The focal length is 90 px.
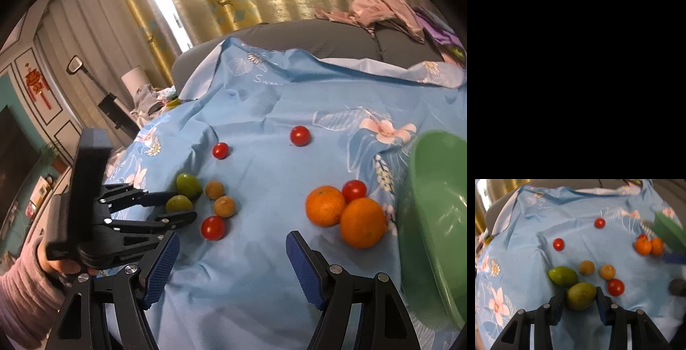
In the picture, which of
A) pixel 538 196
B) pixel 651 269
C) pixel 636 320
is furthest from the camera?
pixel 538 196

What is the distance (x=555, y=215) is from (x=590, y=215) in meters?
0.102

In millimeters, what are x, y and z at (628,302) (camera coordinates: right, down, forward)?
(78, 62, 121)

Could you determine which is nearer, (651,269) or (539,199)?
(651,269)

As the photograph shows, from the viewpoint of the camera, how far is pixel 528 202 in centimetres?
30.6

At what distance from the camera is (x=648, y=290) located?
12.6cm

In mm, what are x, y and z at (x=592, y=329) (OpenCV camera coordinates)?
(17, 92, 101)

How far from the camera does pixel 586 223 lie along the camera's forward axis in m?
0.234

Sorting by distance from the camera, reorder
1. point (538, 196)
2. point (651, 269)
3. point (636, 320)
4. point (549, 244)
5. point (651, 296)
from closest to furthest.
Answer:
point (636, 320), point (651, 296), point (651, 269), point (549, 244), point (538, 196)

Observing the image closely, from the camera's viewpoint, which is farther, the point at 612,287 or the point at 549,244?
the point at 549,244

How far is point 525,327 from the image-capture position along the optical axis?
4.9cm

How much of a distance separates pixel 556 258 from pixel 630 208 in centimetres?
40.1

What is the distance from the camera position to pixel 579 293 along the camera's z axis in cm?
10.0

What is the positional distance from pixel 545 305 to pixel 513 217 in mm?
473

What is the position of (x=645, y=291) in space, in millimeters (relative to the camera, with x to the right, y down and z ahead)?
(119, 49, 127)

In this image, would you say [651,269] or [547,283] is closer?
[547,283]

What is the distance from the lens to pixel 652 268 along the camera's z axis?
0.151 metres

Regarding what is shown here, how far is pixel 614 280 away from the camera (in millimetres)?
129

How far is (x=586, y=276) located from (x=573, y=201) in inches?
17.17

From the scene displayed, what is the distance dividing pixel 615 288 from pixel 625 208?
401mm

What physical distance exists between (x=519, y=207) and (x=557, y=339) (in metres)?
0.507

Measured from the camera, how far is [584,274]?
0.485ft

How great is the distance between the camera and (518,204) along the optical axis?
28.3 centimetres
